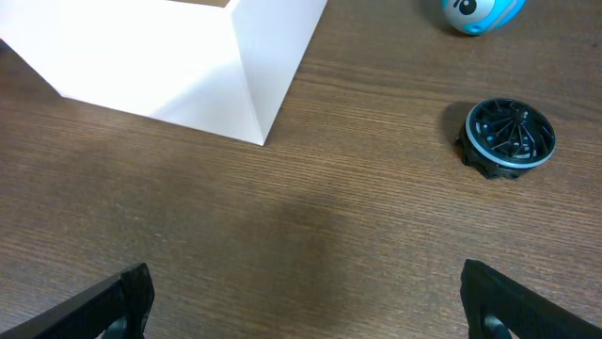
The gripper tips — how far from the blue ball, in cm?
25.1 centimeters.
